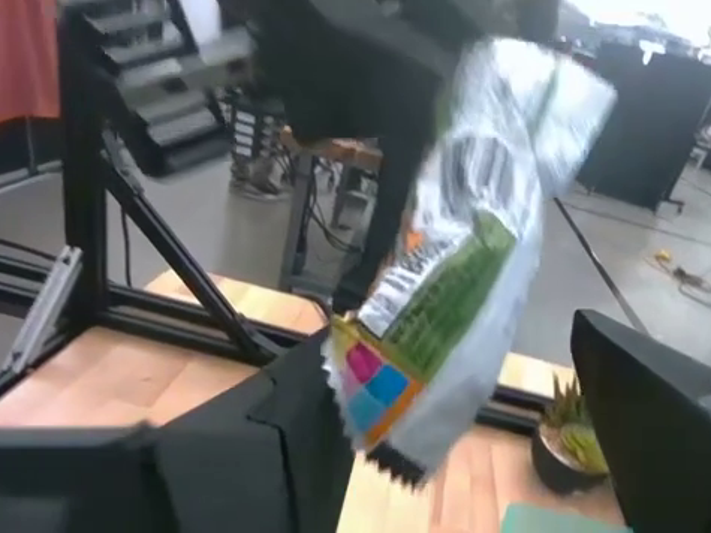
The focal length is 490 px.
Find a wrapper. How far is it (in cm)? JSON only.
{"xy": [416, 351], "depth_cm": 8.1}
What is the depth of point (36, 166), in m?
2.67
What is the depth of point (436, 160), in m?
0.10
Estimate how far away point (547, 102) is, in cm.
10.2
